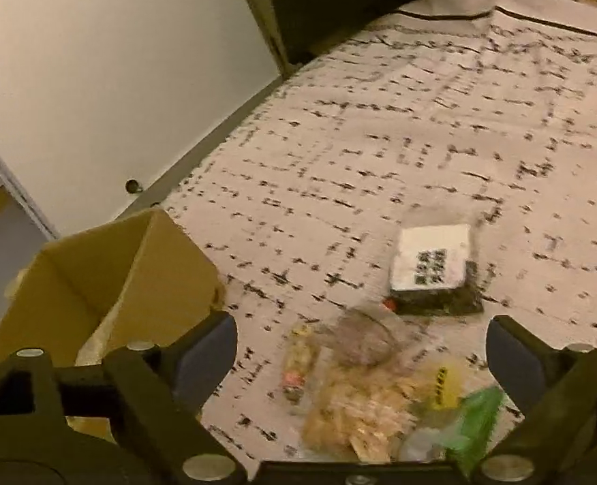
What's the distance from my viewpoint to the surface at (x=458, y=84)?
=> about 44.8 centimetres
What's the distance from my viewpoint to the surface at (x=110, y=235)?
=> about 38.1 centimetres
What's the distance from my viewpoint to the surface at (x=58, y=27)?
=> about 119.4 centimetres
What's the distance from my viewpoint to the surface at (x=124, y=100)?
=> about 139.0 centimetres
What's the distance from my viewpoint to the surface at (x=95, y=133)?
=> about 136.6 centimetres
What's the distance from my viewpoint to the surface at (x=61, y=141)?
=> about 130.6 centimetres
